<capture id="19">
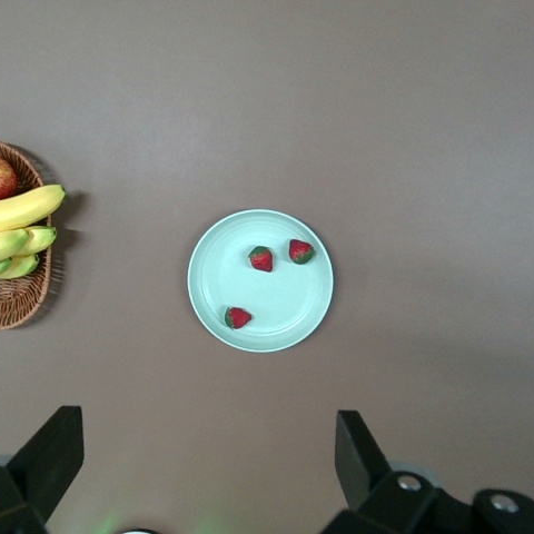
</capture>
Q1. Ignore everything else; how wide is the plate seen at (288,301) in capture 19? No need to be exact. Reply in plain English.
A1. 20cm wide.

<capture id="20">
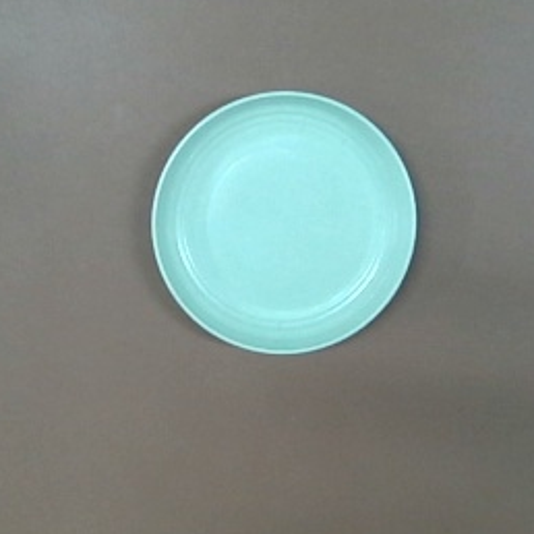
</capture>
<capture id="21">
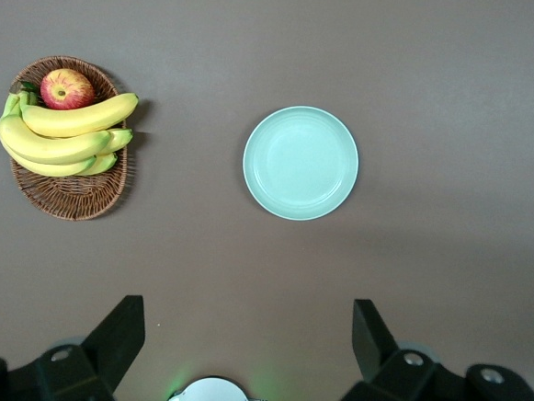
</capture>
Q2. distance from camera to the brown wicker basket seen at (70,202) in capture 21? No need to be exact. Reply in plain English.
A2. Roughly 65cm from the viewpoint.

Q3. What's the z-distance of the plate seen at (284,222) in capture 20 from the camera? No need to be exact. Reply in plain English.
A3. Its depth is about 63cm.

